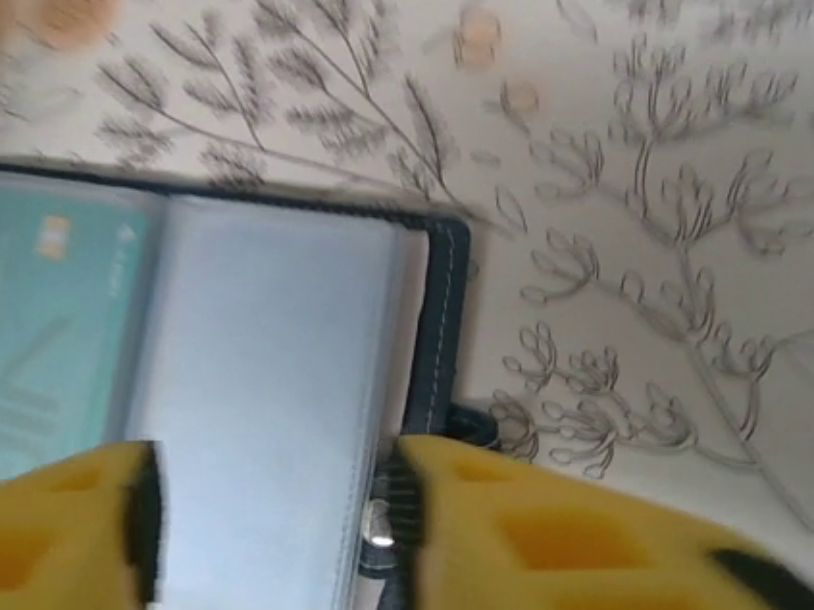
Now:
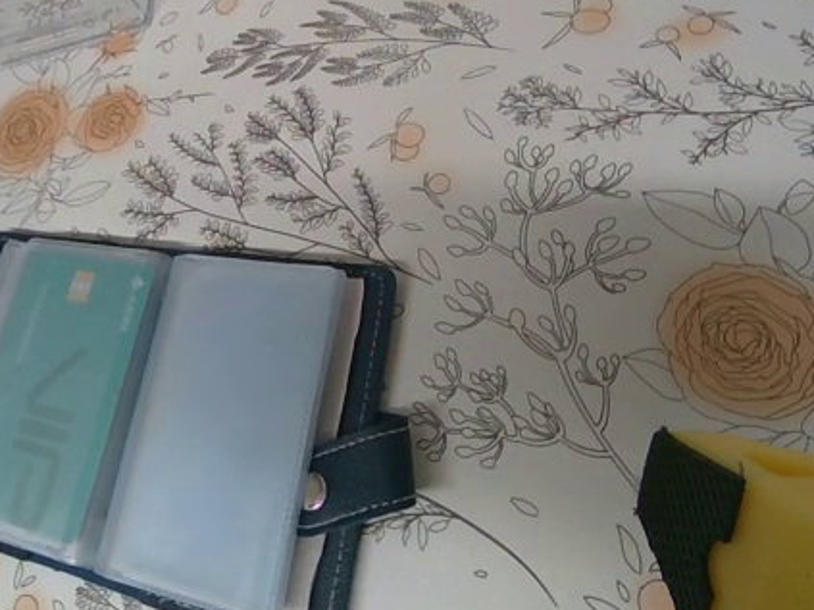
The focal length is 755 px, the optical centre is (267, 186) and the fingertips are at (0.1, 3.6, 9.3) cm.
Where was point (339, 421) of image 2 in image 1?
[403, 419]
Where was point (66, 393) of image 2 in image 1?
[46, 374]
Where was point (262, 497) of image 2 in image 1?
[309, 516]
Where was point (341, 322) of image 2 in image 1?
[402, 294]
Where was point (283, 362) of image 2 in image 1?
[329, 350]
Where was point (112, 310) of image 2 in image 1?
[96, 269]
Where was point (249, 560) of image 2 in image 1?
[295, 599]
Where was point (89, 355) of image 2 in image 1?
[71, 325]
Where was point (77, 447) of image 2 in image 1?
[66, 443]
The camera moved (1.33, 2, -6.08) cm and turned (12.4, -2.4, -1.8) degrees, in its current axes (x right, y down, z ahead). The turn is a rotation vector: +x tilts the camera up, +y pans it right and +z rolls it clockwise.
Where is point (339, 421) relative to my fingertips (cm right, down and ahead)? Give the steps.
Same point in image 1: (403, 419)
Lens distortion: small
With the camera's turn undone = (403, 419) rotated by (-12.4, 2.4, 1.8) degrees = (440, 623)
Parallax in y = 623 - 421 = 202 px
Pixels from centre = 623 - 186 = 437 px
Depth = (focal length * move down - pixels from centre * move ahead) / parallax = (755 * 2 - 437 * (-6.08)) / 202 = (1510 - (-2656.96)) / 202 = 4166.96 / 202 = 20.6 cm
Right of the camera = (x - centre x) * depth / focal length = (339 - 267) * 20.6 / 755 = 2.0 cm
Down from the camera = (y - centre y) * depth / focal length = (421 - 186) * 20.6 / 755 = 6.4 cm
From the fingertips = (right, down, depth) - fingertips = (2.0, 6.4, 20.6) - (0.1, 3.6, 9.3) = (1.9, 2.8, 11.3) cm
Would closing now pinch that exact spot? no
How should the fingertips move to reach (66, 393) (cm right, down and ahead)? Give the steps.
Same point in image 1: (46, 374)
Lens distortion: small
With the camera's turn undone = (46, 374) rotated by (-12.4, 2.4, 1.8) degrees = (55, 550)
Parallax in y = 550 - 393 = 157 px
Pixels from centre = 550 - 186 = 364 px
Depth = (focal length * move down - pixels from centre * move ahead) / parallax = (755 * 2 - 364 * (-6.08)) / 157 = (1510 - (-2213.12)) / 157 = 3723.12 / 157 = 23.7 cm
Right of the camera = (x - centre x) * depth / focal length = (66 - 267) * 23.7 / 755 = -6.3 cm
Down from the camera = (y - centre y) * depth / focal length = (393 - 186) * 23.7 / 755 = 6.5 cm
From the fingertips = (right, down, depth) - fingertips = (-6.3, 6.5, 23.7) - (0.1, 3.6, 9.3) = (-6.4, 2.9, 14.4) cm
Would closing now pinch that exact spot? no
